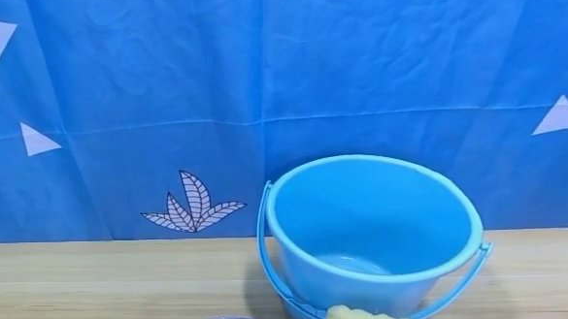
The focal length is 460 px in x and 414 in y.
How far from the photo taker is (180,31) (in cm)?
49.8

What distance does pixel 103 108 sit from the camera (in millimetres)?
535

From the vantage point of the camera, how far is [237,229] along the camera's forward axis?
69.1cm

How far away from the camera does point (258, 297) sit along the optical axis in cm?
60.1

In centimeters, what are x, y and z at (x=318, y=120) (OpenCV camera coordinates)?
(3.9, -4.9, 59.1)

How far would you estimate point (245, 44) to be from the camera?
514 millimetres

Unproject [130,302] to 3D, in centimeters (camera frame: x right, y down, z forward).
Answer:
(-20.6, 21.5, 58.0)

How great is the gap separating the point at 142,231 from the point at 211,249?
0.364 feet

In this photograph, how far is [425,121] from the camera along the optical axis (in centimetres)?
60.6

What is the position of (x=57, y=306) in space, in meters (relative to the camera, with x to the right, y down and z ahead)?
(-0.308, 0.221, 0.562)

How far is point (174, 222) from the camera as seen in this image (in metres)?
0.665

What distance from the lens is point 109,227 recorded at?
0.661m

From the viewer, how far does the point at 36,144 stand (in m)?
0.551
